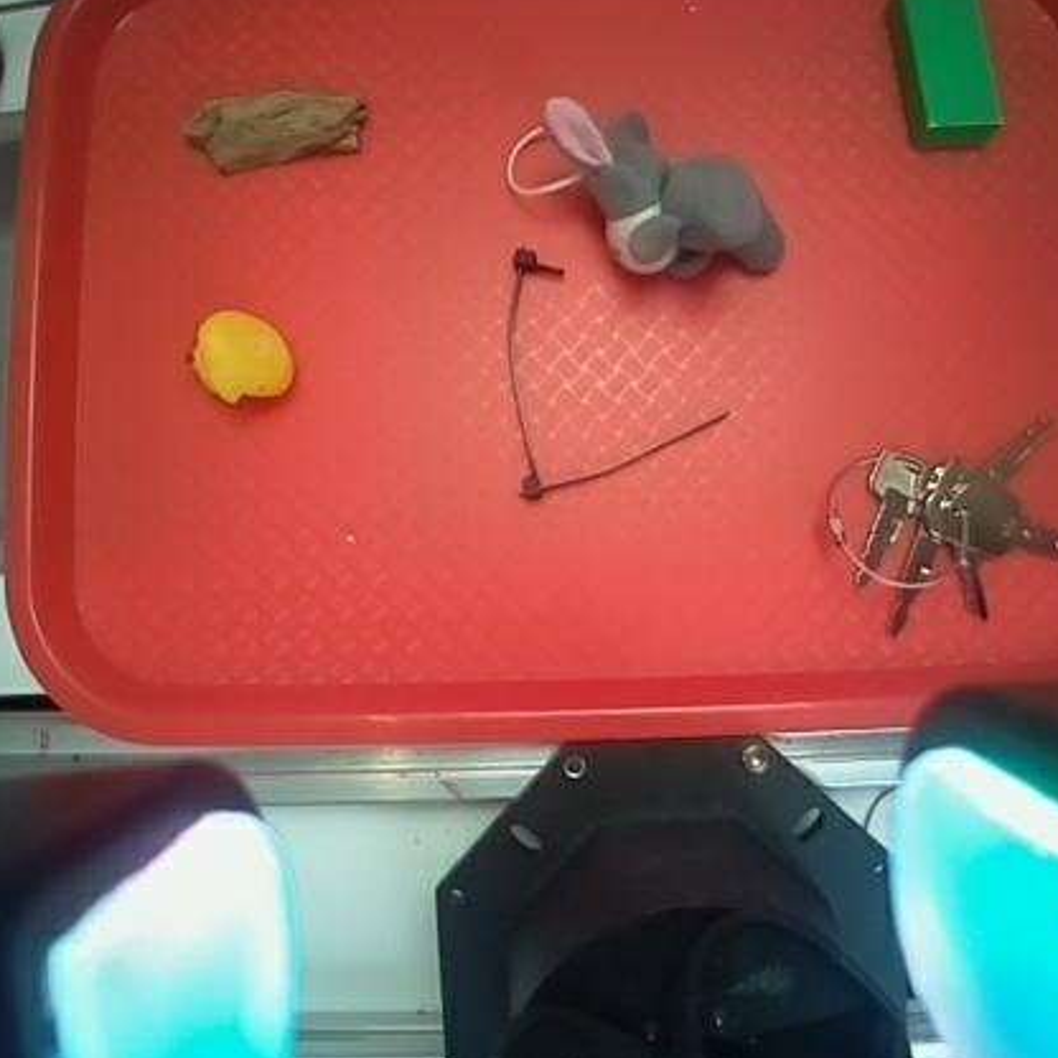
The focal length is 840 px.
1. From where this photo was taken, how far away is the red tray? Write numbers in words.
two hundred ninety-seven millimetres
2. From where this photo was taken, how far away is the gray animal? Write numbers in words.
two hundred sixty-six millimetres
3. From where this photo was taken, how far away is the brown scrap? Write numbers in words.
three hundred one millimetres
